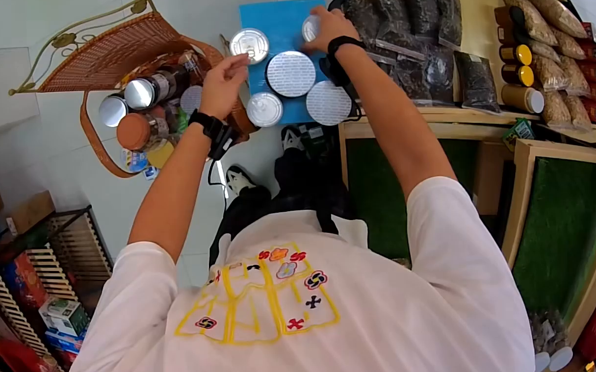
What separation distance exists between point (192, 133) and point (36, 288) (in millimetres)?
1682

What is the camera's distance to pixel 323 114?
635 mm

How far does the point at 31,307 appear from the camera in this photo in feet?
3.770

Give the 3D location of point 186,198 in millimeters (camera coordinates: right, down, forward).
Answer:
(-172, 17, 445)

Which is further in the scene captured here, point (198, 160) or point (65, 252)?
point (65, 252)

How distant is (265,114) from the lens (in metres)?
0.724

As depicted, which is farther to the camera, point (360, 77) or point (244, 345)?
point (360, 77)

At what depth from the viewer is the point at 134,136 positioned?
684mm

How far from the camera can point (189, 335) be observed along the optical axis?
23.4 cm

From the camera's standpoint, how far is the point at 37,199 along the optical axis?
1406 millimetres

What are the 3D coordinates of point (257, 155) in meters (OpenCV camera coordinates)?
(-0.205, -0.159, 1.541)

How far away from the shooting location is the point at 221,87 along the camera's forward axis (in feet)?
1.658

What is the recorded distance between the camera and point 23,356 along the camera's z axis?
1.094 meters

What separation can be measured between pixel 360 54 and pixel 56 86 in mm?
783

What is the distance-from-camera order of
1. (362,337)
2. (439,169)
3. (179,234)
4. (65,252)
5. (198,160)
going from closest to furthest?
(362,337)
(439,169)
(179,234)
(198,160)
(65,252)

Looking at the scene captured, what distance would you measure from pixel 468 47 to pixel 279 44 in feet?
2.204

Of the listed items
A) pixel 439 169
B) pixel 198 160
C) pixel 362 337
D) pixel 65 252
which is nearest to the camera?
pixel 362 337

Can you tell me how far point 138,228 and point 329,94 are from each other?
457 millimetres

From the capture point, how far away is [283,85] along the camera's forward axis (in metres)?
0.588

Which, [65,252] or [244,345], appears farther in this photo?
[65,252]

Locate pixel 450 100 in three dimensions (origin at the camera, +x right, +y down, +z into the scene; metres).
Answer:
(0.510, -0.288, 0.883)

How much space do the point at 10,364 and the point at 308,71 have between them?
8.203 ft

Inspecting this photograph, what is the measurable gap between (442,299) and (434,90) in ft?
2.631
